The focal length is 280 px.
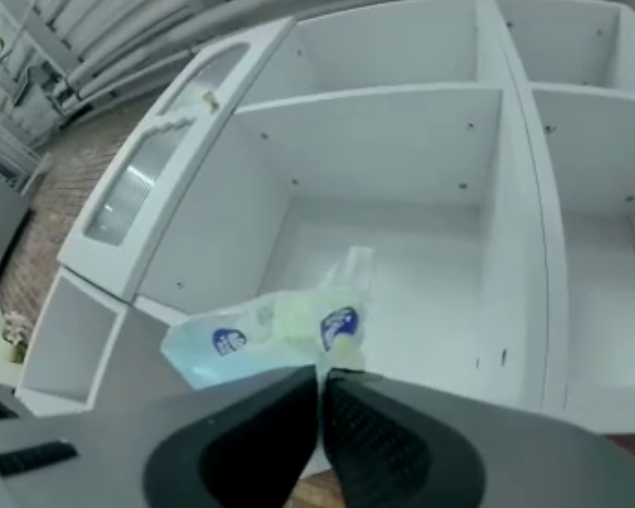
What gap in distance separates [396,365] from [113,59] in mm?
2349

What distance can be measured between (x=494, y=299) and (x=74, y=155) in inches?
101.53

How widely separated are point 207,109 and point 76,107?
2.744m

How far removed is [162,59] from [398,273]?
1757 millimetres

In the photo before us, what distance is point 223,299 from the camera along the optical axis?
17.34 inches

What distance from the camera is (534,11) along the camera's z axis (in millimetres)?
308

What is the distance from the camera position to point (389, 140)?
364mm

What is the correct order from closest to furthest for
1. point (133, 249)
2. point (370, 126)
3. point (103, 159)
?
point (133, 249) → point (370, 126) → point (103, 159)

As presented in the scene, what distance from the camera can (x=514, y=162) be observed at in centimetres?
21.5

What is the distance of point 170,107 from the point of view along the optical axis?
498 mm

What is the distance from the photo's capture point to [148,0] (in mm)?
1231

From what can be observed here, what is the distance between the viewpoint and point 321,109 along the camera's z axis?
0.345 metres

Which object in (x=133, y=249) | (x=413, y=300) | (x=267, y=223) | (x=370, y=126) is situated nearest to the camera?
(x=133, y=249)

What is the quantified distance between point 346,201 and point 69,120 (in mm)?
3533

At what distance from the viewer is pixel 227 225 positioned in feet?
1.409

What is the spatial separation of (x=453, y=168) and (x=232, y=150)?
13.44 inches

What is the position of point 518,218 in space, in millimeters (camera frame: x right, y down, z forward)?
(174, -29, 209)

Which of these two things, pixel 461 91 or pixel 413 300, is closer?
pixel 461 91

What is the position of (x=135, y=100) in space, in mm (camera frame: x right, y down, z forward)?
(-1319, -1083, 1614)

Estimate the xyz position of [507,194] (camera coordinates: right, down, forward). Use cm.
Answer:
(19.5, -5.9, 24.8)

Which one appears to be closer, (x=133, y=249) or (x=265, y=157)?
(x=133, y=249)

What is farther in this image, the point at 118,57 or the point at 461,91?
the point at 118,57

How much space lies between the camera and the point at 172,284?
346 mm
